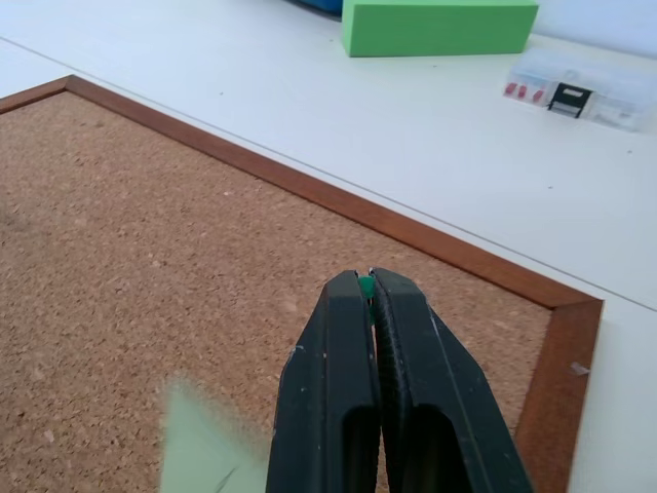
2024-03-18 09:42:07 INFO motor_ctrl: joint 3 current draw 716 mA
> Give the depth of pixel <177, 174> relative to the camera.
By my estimate, pixel <177, 174> is 0.239 meters from the camera.
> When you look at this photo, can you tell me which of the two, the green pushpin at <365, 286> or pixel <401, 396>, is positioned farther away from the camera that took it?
Comparing the green pushpin at <365, 286> with pixel <401, 396>, the object at greater depth is the green pushpin at <365, 286>.
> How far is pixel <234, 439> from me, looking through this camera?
Looking through the camera, pixel <234, 439> is about 0.135 meters away.
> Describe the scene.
A dark gripper holds something small and green above a cork board with a brown wooden frame. The board lies on a white surface, with a green block and a clear plastic case behind it. Part of a blue object shows at the top edge, and a blurry pale green shape is at the bottom.
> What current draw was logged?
716 mA
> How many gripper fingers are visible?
Two
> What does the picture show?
A dark two-fingered gripper over a framed cork board on a white surface, with a few items behind it.
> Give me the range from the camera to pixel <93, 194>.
Along the camera's viewing axis, pixel <93, 194> is 0.222 meters out.
